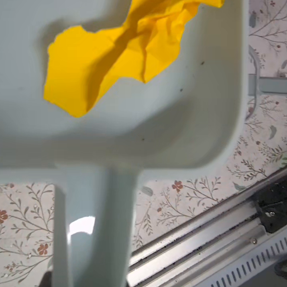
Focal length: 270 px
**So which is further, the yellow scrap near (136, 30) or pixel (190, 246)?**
pixel (190, 246)

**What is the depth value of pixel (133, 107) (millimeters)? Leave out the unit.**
105

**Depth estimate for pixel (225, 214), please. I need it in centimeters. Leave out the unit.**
52.1

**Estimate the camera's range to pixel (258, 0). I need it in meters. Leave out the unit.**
0.574

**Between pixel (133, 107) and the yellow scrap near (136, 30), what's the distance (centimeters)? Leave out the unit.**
2.7

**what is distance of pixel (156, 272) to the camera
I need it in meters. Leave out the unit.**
0.463

